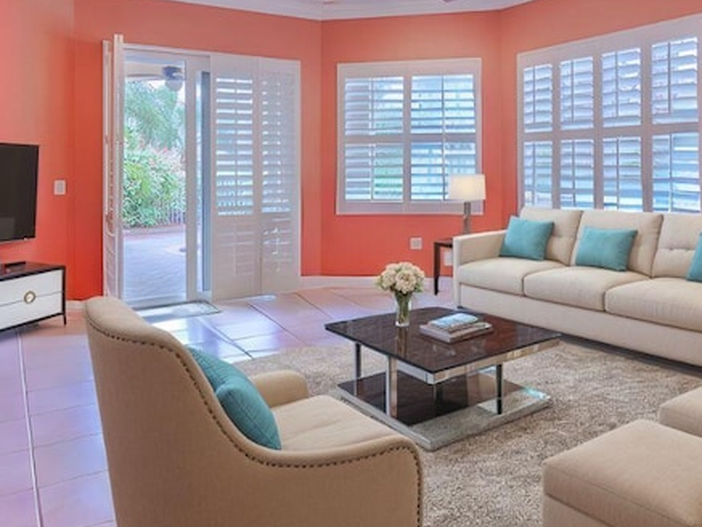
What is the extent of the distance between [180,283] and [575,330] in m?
4.40

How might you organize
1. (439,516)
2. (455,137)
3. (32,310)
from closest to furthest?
(439,516) → (32,310) → (455,137)

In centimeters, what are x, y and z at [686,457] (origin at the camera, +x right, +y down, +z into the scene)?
(105, 61, 195)

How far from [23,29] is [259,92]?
2.20 metres

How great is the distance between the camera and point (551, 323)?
4917 mm

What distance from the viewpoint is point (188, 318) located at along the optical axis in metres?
6.16

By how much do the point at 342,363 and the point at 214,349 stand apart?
3.70 feet

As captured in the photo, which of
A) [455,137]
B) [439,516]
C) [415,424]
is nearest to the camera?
[439,516]

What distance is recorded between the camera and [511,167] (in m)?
6.91

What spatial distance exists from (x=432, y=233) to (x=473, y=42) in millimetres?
2094

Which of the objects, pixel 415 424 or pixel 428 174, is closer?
pixel 415 424

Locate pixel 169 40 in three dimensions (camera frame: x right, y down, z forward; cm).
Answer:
(-178, -219, 666)

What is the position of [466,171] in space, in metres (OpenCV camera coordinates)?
(1.28, -1.01, 7.10)

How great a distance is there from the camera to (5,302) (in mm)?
5222

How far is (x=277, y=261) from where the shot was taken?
726 cm

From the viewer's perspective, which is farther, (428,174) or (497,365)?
(428,174)

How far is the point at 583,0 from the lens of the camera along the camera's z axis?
238 inches

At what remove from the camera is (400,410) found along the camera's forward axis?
3337 millimetres

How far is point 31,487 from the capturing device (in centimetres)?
280

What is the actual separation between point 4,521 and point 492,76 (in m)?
6.08

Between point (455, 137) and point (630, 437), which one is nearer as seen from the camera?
point (630, 437)

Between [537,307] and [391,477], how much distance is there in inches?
136

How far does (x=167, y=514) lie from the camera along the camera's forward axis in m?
1.64
